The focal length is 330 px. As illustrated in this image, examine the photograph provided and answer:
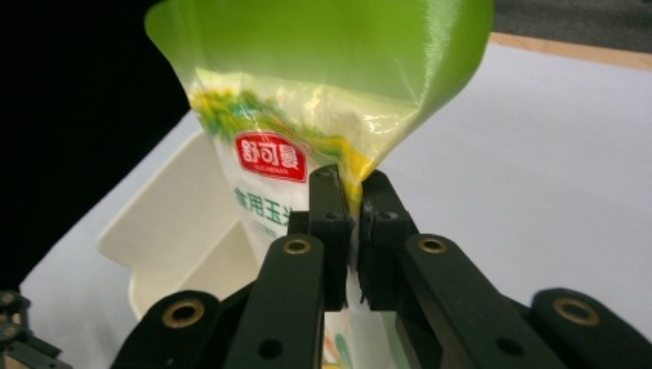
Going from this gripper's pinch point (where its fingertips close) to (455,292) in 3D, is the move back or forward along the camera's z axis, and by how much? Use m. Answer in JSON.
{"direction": "back", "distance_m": 0.053}

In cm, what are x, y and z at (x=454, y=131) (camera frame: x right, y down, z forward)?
(10.7, -4.4, 27.3)

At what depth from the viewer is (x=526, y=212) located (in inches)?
8.59

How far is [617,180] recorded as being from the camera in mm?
206

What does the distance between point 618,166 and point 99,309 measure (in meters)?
0.45

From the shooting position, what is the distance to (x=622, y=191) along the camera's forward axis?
0.20 metres

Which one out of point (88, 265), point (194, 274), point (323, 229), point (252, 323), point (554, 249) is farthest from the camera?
point (88, 265)

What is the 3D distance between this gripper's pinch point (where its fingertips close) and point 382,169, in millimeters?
178

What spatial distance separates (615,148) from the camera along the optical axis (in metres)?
0.21

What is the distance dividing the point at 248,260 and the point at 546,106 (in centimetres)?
25.4

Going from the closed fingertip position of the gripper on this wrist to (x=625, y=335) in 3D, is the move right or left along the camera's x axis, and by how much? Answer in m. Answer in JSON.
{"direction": "right", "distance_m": 0.037}

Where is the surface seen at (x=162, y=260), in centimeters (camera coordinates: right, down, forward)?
(-13.2, 6.1, 27.1)

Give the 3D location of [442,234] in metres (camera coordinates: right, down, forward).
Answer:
(0.082, 0.034, 0.234)

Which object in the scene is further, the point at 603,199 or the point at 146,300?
the point at 146,300

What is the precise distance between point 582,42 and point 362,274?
1.36 meters

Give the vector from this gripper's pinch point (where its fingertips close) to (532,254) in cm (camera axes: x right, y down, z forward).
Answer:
(11.9, 3.4, 9.2)

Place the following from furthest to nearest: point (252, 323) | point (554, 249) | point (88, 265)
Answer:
point (88, 265) > point (554, 249) > point (252, 323)

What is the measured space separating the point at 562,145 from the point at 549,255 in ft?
0.27

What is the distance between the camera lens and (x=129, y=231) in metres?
0.25

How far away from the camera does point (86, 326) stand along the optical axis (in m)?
0.33

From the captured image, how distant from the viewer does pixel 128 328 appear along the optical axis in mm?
305

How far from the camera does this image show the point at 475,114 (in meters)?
0.27

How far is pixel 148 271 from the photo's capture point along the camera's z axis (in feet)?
0.87

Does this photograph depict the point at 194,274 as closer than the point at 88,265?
Yes

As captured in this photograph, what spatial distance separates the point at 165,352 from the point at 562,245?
226 mm

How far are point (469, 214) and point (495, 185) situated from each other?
0.03 metres

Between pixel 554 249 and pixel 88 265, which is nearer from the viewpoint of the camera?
pixel 554 249
